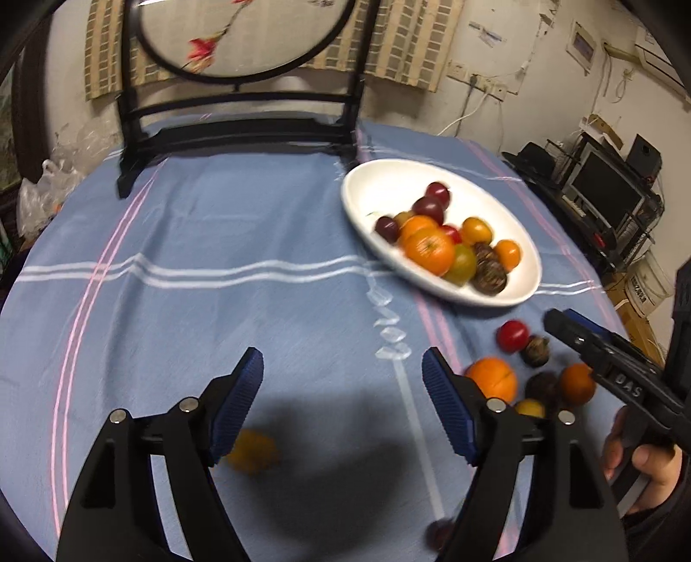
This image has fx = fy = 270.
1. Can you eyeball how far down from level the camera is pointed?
49 deg
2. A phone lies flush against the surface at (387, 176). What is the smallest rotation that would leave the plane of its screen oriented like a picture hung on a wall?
54 deg
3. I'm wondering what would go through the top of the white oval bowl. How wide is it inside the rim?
246 mm
